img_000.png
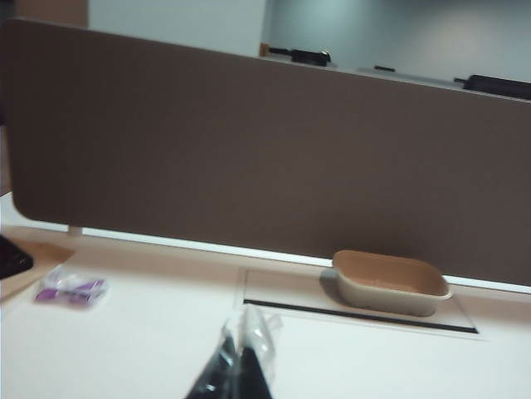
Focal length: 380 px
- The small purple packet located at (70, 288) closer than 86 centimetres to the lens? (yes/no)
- yes
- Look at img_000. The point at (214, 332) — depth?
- 50.9 centimetres
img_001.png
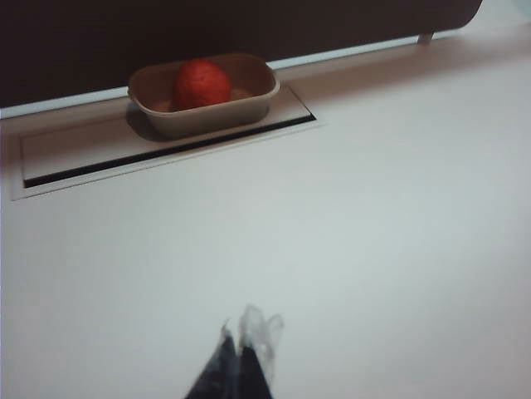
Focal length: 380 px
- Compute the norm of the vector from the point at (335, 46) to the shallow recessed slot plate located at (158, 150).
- 34.6 centimetres
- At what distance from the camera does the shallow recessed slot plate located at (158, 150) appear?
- 47.1 centimetres
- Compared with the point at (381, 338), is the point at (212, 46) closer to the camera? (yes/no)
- no
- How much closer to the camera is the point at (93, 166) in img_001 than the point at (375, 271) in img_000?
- 22.8 centimetres
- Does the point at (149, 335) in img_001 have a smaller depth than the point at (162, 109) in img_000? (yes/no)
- yes
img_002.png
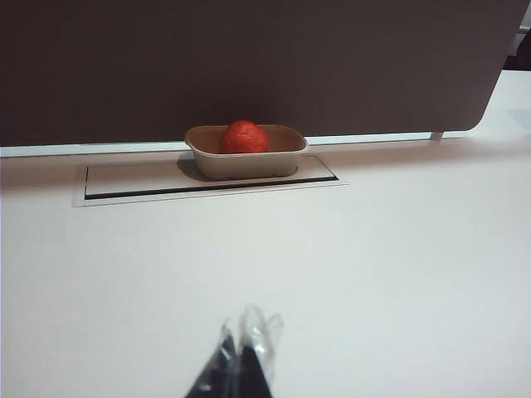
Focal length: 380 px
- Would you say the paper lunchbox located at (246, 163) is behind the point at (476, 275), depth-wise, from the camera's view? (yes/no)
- yes
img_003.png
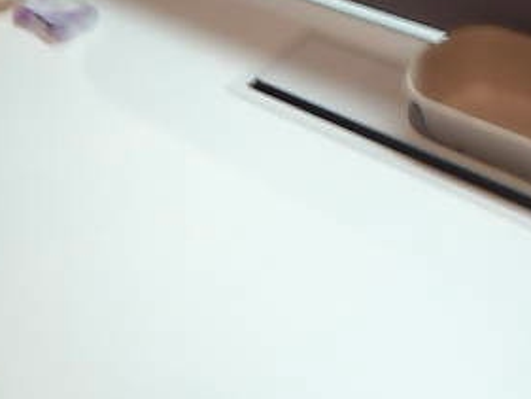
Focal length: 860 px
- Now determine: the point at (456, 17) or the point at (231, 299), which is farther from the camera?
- the point at (456, 17)
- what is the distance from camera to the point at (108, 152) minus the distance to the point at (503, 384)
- 19.6 centimetres
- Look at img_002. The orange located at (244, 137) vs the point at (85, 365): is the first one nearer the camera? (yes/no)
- no
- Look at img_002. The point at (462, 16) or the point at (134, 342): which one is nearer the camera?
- the point at (134, 342)
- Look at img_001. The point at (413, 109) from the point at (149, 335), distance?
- 47.5 centimetres
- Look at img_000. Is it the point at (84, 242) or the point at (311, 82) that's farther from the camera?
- the point at (84, 242)
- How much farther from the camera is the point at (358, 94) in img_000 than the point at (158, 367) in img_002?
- 26.6 centimetres
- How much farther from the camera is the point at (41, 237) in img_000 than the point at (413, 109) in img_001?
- 8.9 centimetres
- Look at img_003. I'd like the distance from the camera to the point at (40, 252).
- 61.9 centimetres
